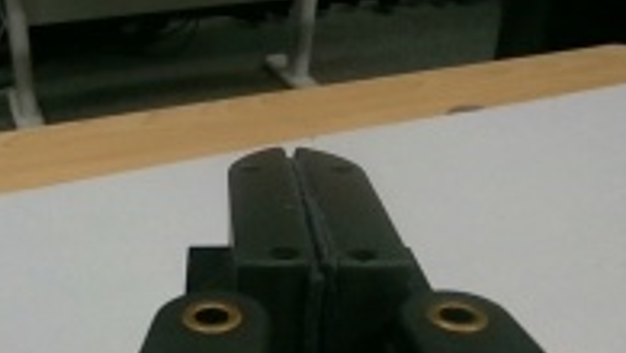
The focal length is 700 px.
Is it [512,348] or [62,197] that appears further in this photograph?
[62,197]

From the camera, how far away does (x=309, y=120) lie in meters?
0.50

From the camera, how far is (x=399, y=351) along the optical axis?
7.6 cm

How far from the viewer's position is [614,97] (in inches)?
21.88

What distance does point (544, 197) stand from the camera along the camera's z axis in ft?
1.37

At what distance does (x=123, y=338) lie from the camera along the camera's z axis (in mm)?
279

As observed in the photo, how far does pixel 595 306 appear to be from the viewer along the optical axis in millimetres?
337

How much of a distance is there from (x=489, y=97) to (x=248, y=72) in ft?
5.38

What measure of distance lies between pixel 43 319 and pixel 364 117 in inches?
11.53

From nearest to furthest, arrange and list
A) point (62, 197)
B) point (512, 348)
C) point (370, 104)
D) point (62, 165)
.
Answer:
point (512, 348), point (62, 197), point (62, 165), point (370, 104)

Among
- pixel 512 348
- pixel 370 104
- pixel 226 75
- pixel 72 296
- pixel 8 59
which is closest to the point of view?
pixel 512 348

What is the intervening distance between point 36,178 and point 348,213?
0.35m

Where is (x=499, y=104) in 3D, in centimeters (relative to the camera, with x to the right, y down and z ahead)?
(14.0, -5.4, 55.8)

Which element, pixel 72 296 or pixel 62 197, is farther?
pixel 62 197

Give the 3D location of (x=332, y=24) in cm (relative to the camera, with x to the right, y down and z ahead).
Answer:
(6.2, -56.0, 267.1)

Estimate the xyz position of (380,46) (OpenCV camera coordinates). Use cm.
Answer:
(22.5, -44.6, 251.5)

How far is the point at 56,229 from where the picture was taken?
1.101ft

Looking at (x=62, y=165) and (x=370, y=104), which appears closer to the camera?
(x=62, y=165)

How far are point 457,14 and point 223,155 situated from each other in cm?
264.4

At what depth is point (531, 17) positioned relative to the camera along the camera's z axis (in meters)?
1.51

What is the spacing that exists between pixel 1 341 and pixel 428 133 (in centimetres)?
30.1

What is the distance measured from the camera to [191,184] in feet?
1.27

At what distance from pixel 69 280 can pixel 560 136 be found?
338mm
